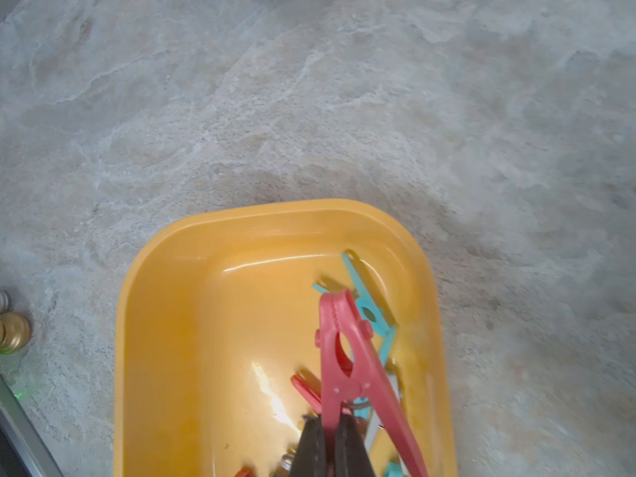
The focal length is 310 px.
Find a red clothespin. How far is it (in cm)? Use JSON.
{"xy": [352, 380], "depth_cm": 8.6}
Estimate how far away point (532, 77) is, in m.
0.215
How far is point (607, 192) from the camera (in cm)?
19.9
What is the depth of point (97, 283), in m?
0.242
